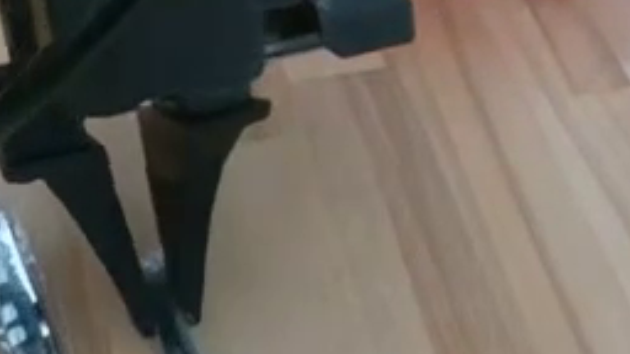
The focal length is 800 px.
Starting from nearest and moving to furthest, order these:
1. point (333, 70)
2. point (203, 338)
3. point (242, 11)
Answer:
point (242, 11) < point (203, 338) < point (333, 70)

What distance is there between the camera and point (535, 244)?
30.3cm

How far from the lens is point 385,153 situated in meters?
0.319

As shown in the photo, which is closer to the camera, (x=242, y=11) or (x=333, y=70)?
(x=242, y=11)

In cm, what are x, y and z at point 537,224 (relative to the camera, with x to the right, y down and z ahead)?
(8.1, 1.9, 30.8)

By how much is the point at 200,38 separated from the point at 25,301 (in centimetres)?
13.1

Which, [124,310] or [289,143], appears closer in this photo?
[124,310]

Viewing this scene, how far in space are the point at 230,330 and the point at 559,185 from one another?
0.139 m

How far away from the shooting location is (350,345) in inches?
10.70

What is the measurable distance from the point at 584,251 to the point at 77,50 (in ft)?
0.697

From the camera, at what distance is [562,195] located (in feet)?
1.041

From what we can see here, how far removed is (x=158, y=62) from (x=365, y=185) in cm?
14.8

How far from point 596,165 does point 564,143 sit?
15 mm

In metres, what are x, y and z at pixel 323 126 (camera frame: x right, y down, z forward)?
(0.002, -0.019, 0.323)

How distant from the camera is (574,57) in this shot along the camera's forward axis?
0.358 metres

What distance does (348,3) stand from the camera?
0.243m

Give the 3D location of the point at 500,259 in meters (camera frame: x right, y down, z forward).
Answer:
(0.066, 0.030, 0.298)

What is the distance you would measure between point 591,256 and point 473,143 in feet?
0.201

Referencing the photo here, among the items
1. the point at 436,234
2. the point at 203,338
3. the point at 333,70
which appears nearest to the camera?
the point at 203,338

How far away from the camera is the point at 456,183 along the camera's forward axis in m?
0.315

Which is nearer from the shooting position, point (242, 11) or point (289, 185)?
point (242, 11)

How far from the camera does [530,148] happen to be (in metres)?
0.328

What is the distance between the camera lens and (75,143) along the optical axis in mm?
217
